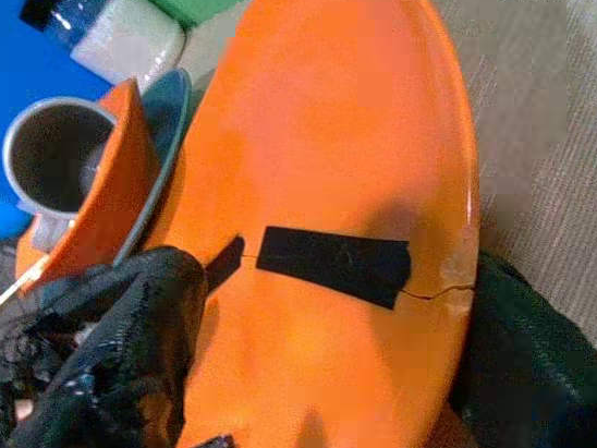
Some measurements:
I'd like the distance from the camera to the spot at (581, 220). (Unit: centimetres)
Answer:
10.7 centimetres
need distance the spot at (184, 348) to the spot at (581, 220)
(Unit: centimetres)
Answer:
9.6 centimetres
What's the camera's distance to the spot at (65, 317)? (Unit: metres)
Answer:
0.188 metres
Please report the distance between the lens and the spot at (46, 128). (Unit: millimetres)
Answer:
295 millimetres
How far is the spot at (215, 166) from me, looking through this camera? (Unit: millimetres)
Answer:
233 millimetres
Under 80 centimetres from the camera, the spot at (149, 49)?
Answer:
Yep
